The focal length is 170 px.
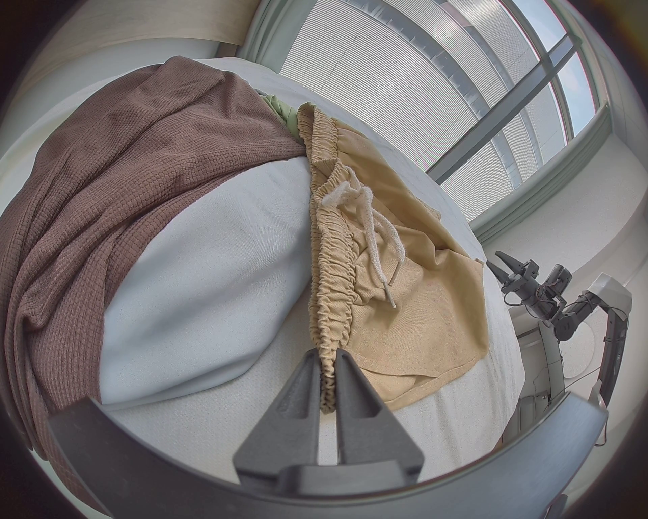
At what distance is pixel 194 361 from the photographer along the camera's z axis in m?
0.064

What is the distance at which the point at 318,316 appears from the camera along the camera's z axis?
87mm

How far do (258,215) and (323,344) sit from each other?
0.279 feet

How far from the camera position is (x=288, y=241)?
123 millimetres

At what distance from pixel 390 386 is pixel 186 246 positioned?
168mm

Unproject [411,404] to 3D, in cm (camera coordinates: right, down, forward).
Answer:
(8.4, 14.0, 12.7)

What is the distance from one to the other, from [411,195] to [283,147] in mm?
151

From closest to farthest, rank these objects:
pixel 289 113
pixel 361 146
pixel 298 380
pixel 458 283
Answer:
pixel 298 380, pixel 361 146, pixel 289 113, pixel 458 283

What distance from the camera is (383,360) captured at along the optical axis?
12.5 cm

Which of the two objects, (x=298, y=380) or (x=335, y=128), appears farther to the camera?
(x=335, y=128)

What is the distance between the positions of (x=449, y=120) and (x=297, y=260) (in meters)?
1.551

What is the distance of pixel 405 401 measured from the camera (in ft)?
0.405

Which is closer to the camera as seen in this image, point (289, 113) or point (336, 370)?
point (336, 370)

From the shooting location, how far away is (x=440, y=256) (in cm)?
23.6

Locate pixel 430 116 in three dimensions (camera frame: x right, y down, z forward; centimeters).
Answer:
(73.7, -99.4, 87.2)

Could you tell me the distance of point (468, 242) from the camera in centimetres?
67.1

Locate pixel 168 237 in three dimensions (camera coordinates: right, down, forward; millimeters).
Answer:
(-73, -11, 65)

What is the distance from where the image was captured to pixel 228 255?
0.287 ft

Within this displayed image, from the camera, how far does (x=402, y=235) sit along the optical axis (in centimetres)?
20.4

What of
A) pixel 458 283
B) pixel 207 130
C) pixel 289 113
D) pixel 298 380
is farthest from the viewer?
pixel 458 283

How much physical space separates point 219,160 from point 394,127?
133.8cm

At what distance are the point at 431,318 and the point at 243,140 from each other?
0.917 feet

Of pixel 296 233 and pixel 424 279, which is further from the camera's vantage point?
pixel 424 279
